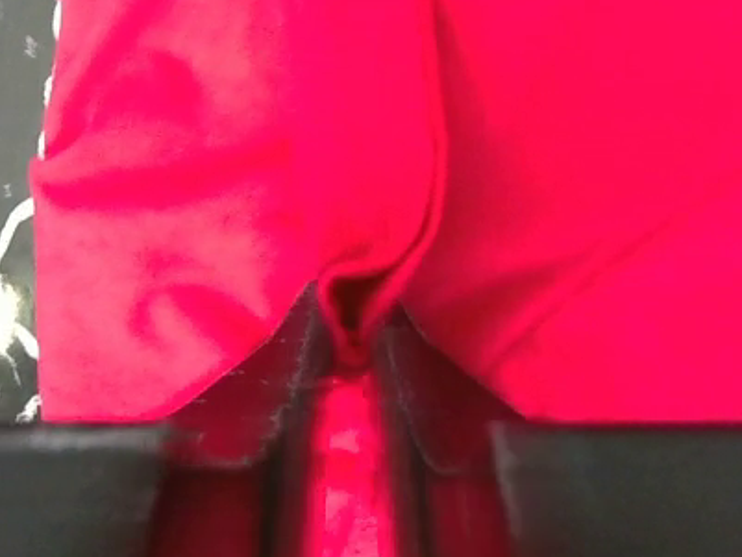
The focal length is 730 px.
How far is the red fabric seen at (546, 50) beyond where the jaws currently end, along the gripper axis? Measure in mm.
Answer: 22
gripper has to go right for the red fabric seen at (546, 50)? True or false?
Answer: True.
